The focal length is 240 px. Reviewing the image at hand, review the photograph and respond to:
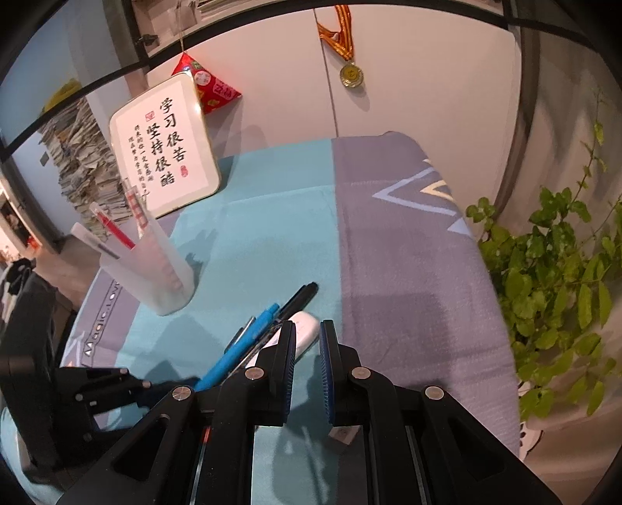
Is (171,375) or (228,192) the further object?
(228,192)

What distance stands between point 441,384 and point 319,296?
131 mm

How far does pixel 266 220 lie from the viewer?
0.300m

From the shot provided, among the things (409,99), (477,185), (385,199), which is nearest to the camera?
(385,199)

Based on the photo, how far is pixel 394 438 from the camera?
0.048 meters

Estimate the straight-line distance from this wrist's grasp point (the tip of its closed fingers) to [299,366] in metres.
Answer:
0.066

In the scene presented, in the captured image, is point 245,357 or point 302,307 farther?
point 302,307

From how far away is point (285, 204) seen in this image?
312 millimetres

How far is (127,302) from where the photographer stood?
0.259 meters

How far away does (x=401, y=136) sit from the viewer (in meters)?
0.400

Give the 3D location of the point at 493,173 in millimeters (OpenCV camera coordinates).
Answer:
(581, -292, 548)

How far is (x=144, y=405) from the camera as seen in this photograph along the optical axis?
0.127m

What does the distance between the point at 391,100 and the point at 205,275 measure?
57.6 centimetres

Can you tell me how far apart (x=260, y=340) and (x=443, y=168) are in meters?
0.688

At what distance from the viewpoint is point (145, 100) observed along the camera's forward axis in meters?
0.273

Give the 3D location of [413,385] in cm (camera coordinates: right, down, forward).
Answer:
(7.8, 8.9, 15.0)

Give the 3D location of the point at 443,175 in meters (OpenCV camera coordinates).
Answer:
(0.405, -0.272, 0.605)

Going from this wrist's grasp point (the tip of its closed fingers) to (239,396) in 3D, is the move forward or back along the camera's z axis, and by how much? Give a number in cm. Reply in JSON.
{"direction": "back", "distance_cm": 6.2}

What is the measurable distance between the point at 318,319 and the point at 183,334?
0.458 ft

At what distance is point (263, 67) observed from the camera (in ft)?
1.432

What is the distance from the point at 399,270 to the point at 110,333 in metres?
0.362

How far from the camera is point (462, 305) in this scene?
180 millimetres

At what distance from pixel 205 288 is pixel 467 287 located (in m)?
0.270

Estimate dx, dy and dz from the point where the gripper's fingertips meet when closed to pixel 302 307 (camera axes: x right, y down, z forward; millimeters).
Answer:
(-7, 1, 81)

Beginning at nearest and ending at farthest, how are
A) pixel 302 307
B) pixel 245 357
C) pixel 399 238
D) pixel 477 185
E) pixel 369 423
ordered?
pixel 369 423
pixel 245 357
pixel 302 307
pixel 399 238
pixel 477 185

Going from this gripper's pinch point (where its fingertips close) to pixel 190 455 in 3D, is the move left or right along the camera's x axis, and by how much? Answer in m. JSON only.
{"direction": "left", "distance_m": 0.036}

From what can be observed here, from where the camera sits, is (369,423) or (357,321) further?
(357,321)
